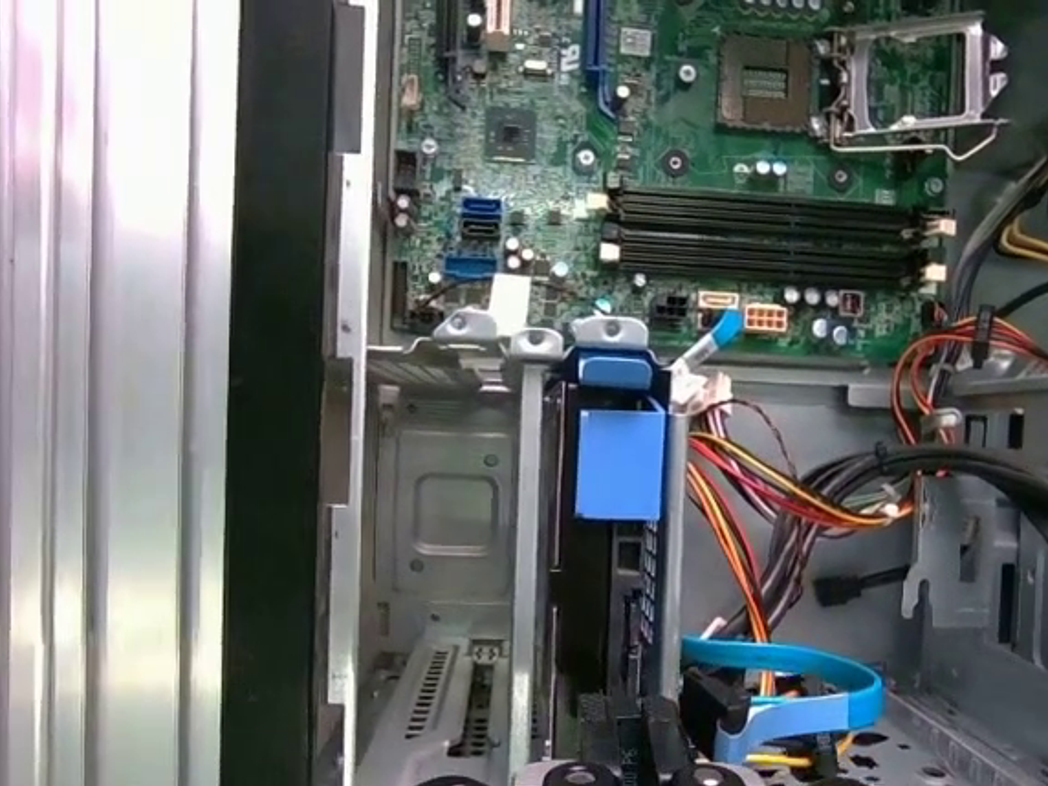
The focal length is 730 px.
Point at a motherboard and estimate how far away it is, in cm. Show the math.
Position in the image: (627, 156)
Opposite edges: (393, 170), (947, 182)
Size in the image = √((947 − 393)² + (182 − 170)²) = 554 px
Physical size ≈ 24.1 cm
Depth = focal length × physical size ÷ size in the image = 730 × 24.1 ÷ 554 = 31.8 cm
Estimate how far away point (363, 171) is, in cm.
15.7
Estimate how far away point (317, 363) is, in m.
0.152
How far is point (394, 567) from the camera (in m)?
0.320
